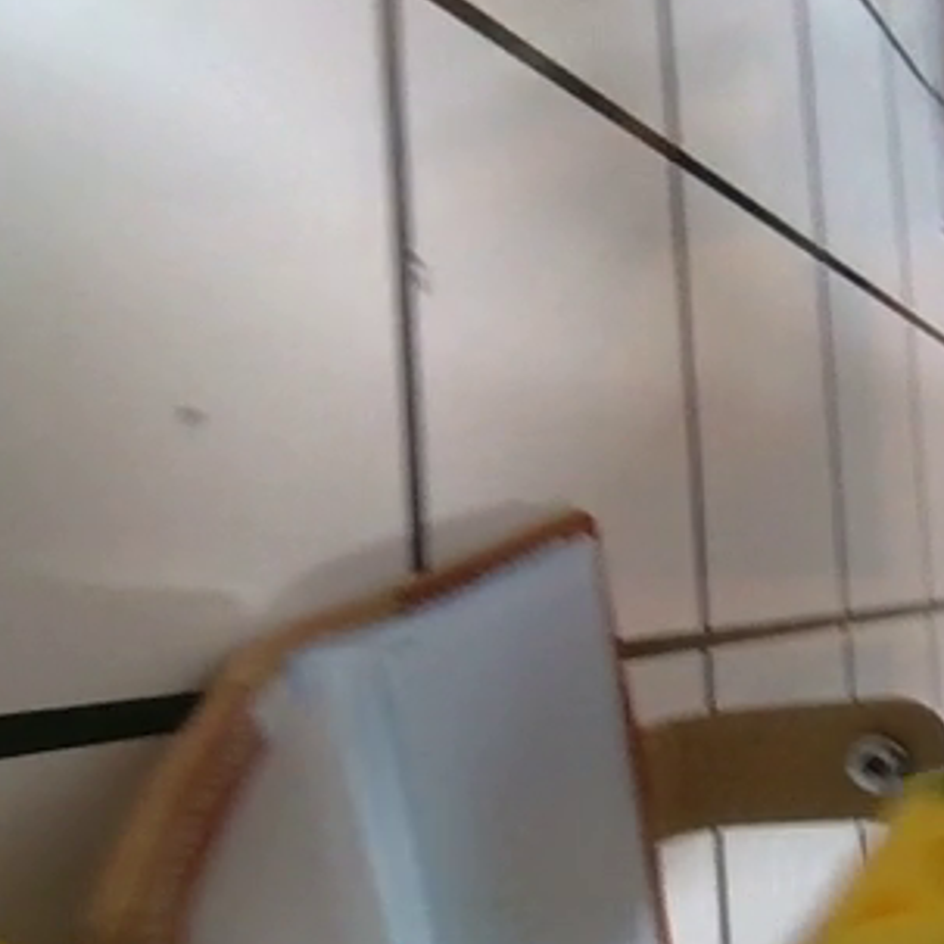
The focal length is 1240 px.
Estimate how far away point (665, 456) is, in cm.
23.8
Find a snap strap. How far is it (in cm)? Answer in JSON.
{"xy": [796, 761], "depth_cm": 20.7}
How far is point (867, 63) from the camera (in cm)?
39.7
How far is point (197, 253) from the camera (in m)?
0.135
